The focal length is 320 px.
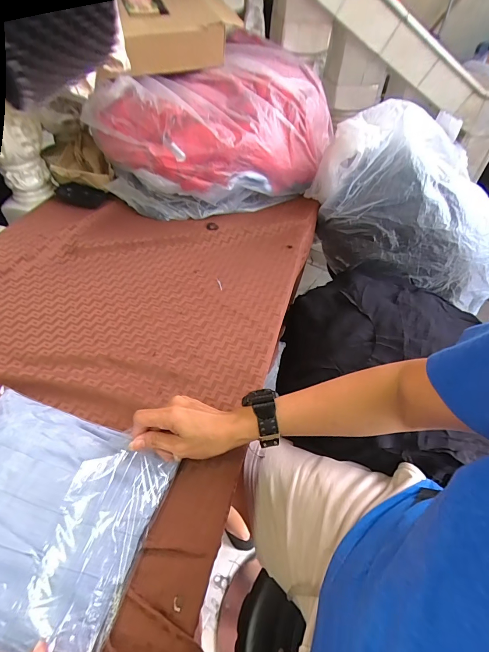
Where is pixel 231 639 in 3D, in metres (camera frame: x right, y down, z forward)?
(-0.034, 0.793, 0.816)

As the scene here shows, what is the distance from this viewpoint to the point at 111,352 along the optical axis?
0.518 metres

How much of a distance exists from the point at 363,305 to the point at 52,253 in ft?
2.076

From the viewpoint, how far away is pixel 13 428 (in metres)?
0.401

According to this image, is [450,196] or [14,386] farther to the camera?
[450,196]

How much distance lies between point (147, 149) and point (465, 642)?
0.749 meters

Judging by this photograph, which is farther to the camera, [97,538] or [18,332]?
[18,332]

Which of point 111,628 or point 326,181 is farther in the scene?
point 326,181

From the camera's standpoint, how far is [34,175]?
76.8 centimetres

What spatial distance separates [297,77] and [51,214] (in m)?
0.636

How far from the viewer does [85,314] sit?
0.573 m

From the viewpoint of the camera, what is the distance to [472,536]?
8.34 inches

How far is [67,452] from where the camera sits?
389 mm

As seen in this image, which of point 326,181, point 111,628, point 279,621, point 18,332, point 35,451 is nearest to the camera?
point 111,628

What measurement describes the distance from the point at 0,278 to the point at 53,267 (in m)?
0.091

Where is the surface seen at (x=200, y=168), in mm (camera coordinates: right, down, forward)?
(-85, -307, 632)

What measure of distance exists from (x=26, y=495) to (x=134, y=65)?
83.5cm

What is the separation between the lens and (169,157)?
614 millimetres

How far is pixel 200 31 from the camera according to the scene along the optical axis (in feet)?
2.061

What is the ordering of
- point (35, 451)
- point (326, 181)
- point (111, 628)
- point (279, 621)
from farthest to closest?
point (326, 181)
point (279, 621)
point (35, 451)
point (111, 628)

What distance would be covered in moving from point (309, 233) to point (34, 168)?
665mm

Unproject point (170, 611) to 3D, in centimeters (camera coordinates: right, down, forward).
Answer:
(-7.4, 28.5, 32.2)

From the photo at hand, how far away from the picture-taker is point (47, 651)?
27.8 centimetres
